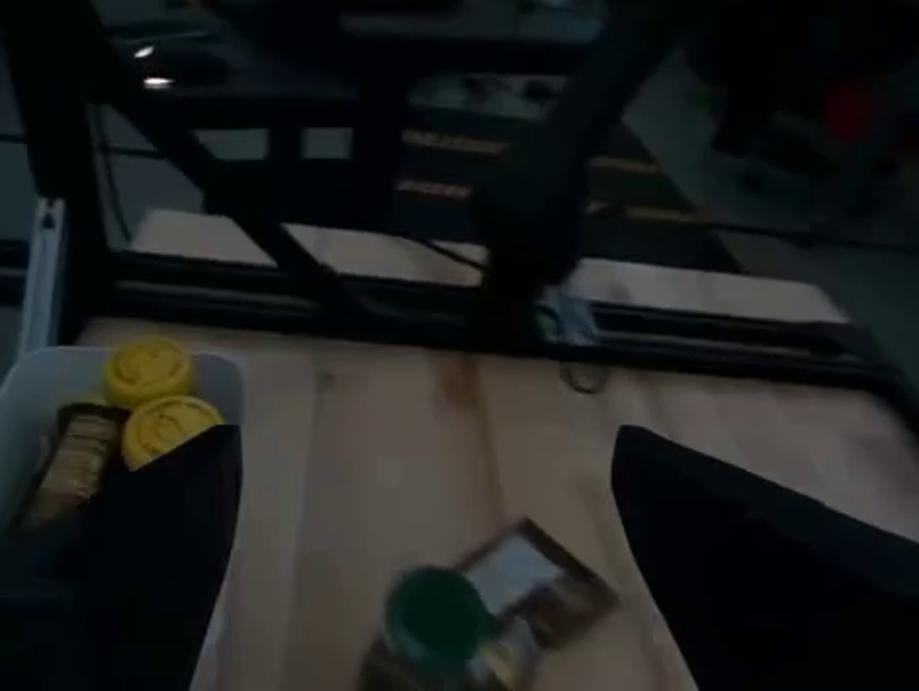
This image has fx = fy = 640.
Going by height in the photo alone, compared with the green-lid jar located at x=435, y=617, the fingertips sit higher.
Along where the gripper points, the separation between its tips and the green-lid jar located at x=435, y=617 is 4in.
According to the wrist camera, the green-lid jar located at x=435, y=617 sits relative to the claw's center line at 6in down.
